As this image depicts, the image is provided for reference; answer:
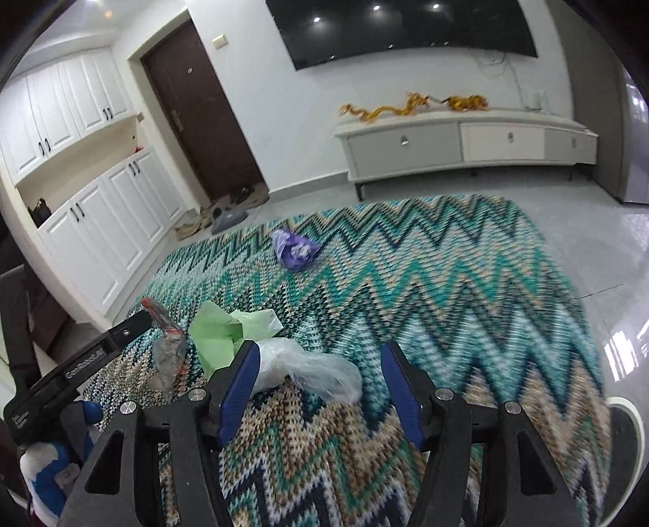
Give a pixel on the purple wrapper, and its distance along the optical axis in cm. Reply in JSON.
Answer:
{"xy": [295, 249], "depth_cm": 23.7}

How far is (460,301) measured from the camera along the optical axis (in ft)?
0.542

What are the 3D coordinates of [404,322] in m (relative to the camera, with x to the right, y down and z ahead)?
(0.060, 0.029, 0.171)

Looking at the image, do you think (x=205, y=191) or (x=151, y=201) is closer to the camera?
(x=151, y=201)

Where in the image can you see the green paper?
(226,328)

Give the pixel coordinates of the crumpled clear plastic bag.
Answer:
[313, 370]

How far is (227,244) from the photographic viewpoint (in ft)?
1.185

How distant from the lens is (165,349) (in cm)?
20.1

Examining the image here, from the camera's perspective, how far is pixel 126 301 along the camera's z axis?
149.3 centimetres

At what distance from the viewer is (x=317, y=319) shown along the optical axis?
0.200 metres

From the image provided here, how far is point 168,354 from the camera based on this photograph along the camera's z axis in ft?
0.649

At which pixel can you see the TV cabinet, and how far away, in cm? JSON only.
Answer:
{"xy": [462, 142], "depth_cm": 98.3}

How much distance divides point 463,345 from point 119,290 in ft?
6.841

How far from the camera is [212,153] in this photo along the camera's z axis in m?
2.035

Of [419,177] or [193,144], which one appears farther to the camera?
[193,144]

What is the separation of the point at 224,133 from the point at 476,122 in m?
2.022

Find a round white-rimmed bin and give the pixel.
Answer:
(626,438)

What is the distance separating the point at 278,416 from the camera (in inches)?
5.91

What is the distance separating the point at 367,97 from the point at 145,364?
1.533m

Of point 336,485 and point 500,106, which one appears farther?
point 500,106

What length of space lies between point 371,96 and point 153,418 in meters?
1.563

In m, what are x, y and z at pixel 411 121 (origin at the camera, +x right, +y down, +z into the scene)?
(0.439, -0.778, 0.963)
